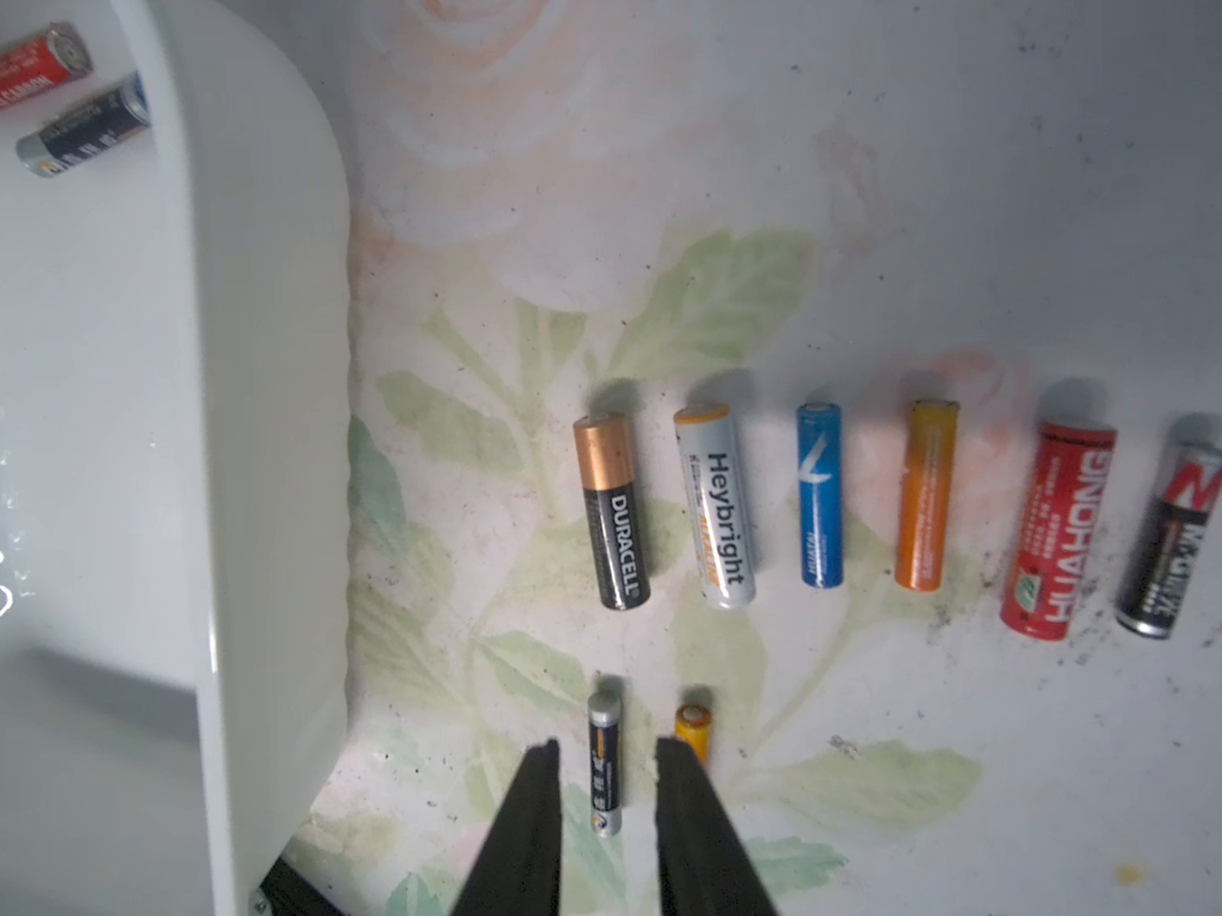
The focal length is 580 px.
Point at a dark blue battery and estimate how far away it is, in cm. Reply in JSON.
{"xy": [819, 418], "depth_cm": 13.8}
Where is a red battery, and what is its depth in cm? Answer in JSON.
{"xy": [1078, 447], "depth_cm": 12.6}
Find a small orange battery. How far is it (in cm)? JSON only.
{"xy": [928, 465], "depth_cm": 13.6}
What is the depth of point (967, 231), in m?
0.130
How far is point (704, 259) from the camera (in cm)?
14.2
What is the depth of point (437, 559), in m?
0.177
